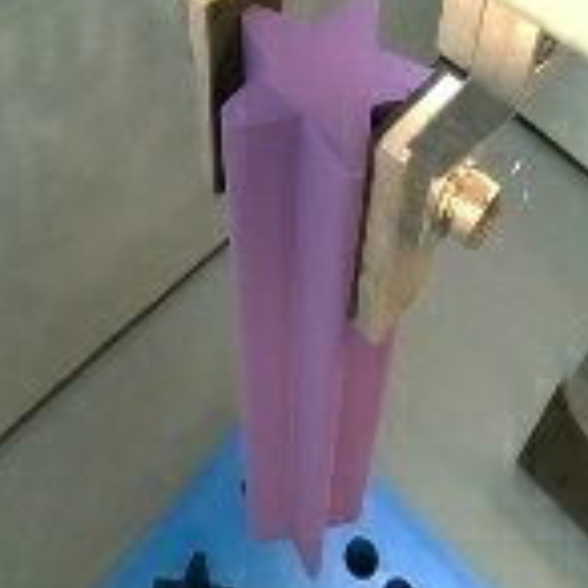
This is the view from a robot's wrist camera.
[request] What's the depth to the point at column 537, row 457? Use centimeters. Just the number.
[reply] 42.2
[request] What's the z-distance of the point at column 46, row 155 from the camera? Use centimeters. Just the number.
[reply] 42.8
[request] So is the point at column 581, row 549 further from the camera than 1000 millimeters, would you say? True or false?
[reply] false
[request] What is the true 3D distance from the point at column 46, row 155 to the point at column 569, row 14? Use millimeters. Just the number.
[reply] 411
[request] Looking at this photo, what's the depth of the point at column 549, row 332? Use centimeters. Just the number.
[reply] 49.3
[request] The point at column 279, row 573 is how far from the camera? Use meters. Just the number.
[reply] 0.338
